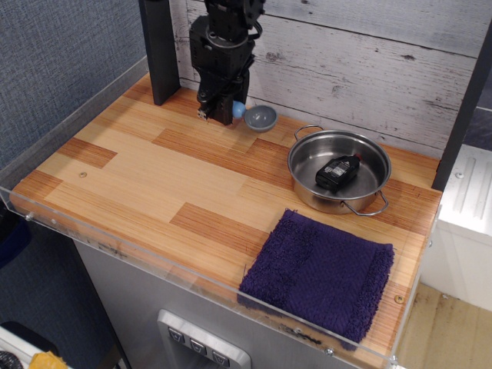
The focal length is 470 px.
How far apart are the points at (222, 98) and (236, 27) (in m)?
0.078
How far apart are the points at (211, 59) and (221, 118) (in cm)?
7.4
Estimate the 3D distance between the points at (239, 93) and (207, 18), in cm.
9.6
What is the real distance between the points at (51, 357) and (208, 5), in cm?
30.7
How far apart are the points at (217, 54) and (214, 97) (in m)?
0.045
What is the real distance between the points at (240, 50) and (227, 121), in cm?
8.3
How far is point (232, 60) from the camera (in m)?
0.452
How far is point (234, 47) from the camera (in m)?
0.432
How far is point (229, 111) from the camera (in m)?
0.498
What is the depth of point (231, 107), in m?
0.496
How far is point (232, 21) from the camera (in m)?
0.414
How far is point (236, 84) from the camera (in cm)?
51.2
